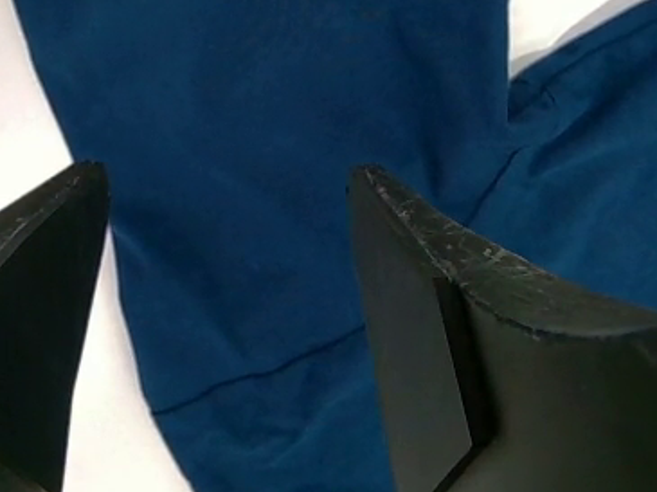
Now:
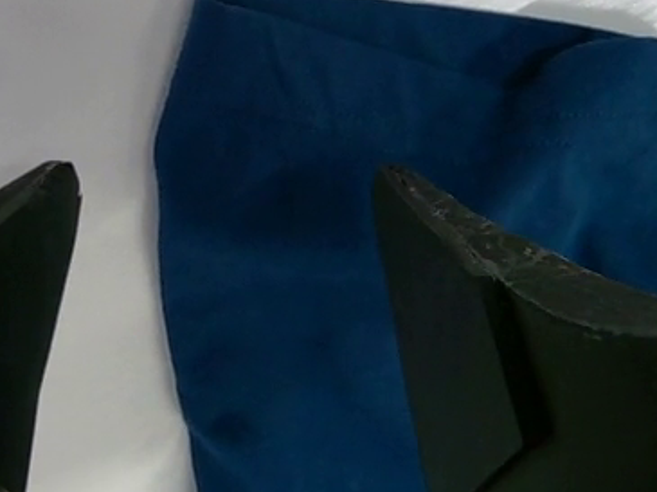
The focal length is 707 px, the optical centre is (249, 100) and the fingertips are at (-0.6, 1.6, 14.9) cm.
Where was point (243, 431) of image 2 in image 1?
[149, 223]
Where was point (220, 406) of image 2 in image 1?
[132, 203]
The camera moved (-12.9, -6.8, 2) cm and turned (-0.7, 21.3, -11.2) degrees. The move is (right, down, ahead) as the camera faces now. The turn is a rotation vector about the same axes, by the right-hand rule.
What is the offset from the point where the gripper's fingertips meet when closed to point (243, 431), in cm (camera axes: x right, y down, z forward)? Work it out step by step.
In image 1: (149, 223)
Lens distortion: small
Corrected for the turn = (149, 223) rotated by (0.7, -21.3, 11.2) degrees = (-172, 178)
Shift in x = -172 - 243 = -415 px
Pixels from centre = -172 - 249 = -421 px
Depth = (focal length * move right - pixels from centre * move ahead) / shift = (707 * (-12.9) - (-421) * 2) / (-415) = (-9120.3 - (-842)) / (-415) = -8278.3 / (-415) = 19.9 cm
Right of the camera = (x - centre x) * depth / focal length = (243 - 249) * 19.9 / 707 = -0.2 cm
Down from the camera = (y - centre y) * depth / focal length = (431 - 100) * 19.9 / 707 = 9.3 cm
From the fingertips = (right, down, depth) - fingertips = (-0.2, 9.3, 19.9) - (-0.6, 1.6, 14.9) = (0.4, 7.7, 5.0) cm
If I closed now, would that point be between the fingertips? no
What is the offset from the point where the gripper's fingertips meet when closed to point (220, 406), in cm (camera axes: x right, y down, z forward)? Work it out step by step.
In image 1: (132, 203)
Lens distortion: small
Corrected for the turn = (132, 203) rotated by (0.7, -21.3, 11.2) degrees = (-190, 152)
Shift in x = -190 - 220 = -410 px
Pixels from centre = -190 - 249 = -439 px
Depth = (focal length * move right - pixels from centre * move ahead) / shift = (707 * (-12.9) - (-439) * 2) / (-410) = (-9120.3 - (-878)) / (-410) = -8242.3 / (-410) = 20.1 cm
Right of the camera = (x - centre x) * depth / focal length = (220 - 249) * 20.1 / 707 = -0.8 cm
Down from the camera = (y - centre y) * depth / focal length = (406 - 100) * 20.1 / 707 = 8.7 cm
From the fingertips = (right, down, depth) - fingertips = (-0.8, 8.7, 20.1) - (-0.6, 1.6, 14.9) = (-0.2, 7.1, 5.2) cm
If I closed now, would that point be between the fingertips? no
